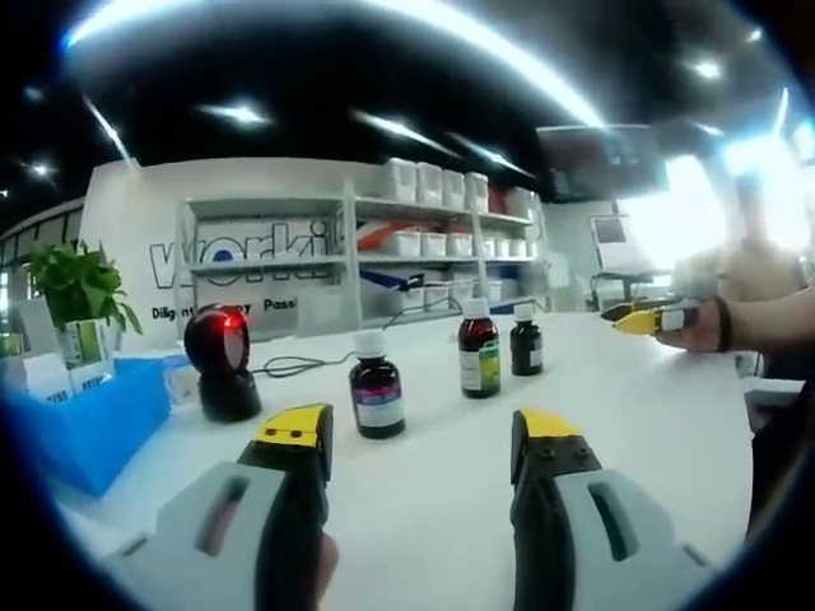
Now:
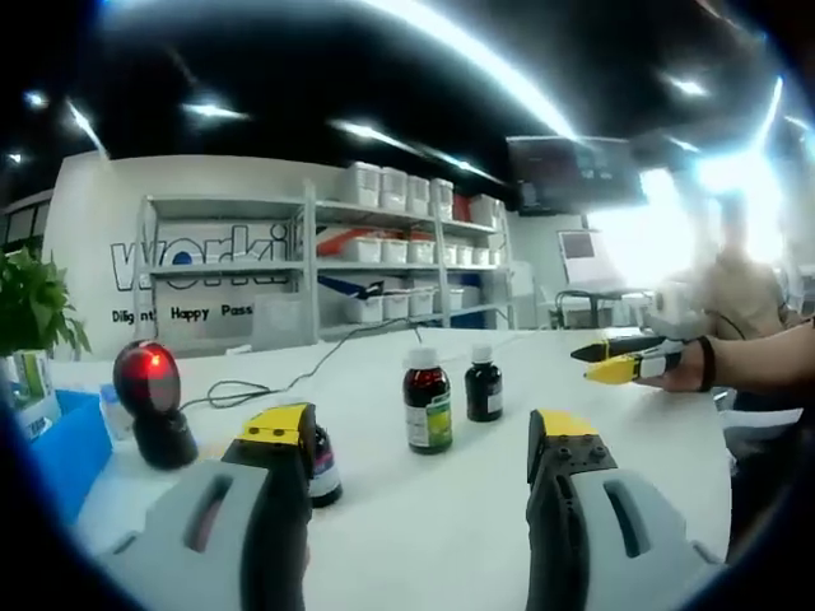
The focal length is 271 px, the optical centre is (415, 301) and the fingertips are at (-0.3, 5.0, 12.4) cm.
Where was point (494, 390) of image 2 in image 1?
[536, 345]
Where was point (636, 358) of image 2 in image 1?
[656, 311]
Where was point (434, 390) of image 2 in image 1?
[486, 337]
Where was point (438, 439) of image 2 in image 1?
[489, 382]
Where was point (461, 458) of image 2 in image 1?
[506, 406]
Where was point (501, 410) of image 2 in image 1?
[541, 365]
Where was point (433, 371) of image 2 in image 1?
[485, 321]
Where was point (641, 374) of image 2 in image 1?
[662, 327]
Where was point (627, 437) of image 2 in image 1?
[651, 395]
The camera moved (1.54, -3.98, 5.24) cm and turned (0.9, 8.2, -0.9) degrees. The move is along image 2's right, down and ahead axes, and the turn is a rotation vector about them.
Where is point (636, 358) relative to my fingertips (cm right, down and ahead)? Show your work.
In image 1: (656, 311)
Lens distortion: too large to triangulate
Depth by eye ≈ 21.3 cm
Right of the camera ≈ 23.7 cm
Down from the camera ≈ 6.1 cm
Offset = (right, down, depth) − fingertips = (23.7, 6.1, 21.3) − (-0.3, 5.0, 12.4) = (24.0, 1.1, 8.9) cm
Between the fingers? no
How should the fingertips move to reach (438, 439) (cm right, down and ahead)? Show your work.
In image 1: (489, 382)
Lens distortion: too large to triangulate
Depth by eye ≈ 24.4 cm
Right of the camera ≈ 2.3 cm
Down from the camera ≈ 13.9 cm
Offset = (right, down, depth) − fingertips = (2.3, 13.9, 24.4) − (-0.3, 5.0, 12.4) = (2.6, 8.9, 12.0) cm
Between the fingers? no
